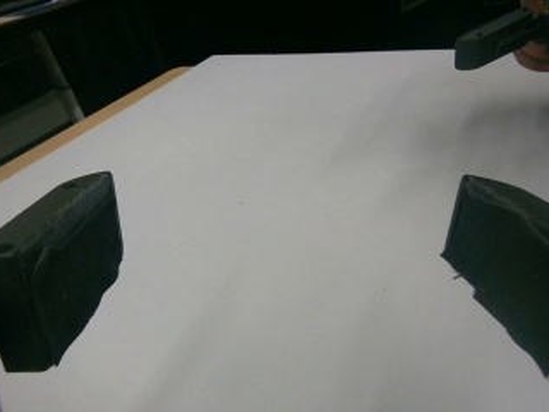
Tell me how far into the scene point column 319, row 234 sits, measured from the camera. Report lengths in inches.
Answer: 10.3 in.
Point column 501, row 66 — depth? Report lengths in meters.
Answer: 0.437 m from the camera.
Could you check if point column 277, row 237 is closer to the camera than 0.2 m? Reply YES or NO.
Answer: NO
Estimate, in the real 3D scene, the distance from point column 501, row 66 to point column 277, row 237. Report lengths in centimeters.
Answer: That's roughly 36.0 cm.
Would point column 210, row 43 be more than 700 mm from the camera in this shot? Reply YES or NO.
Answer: YES
